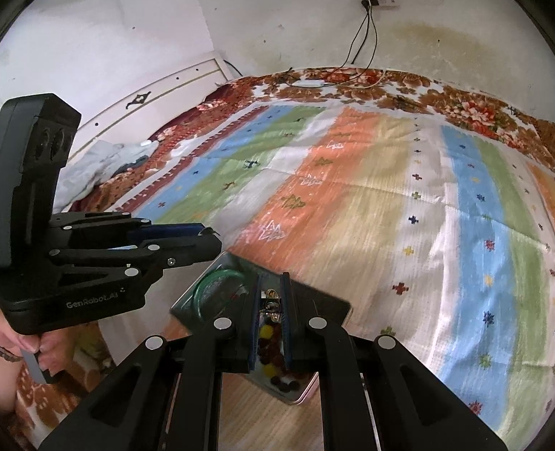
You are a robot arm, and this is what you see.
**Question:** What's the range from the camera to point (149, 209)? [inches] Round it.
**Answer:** 17 in

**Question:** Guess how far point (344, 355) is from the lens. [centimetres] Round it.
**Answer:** 6 cm

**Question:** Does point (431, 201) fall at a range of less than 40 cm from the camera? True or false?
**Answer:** true

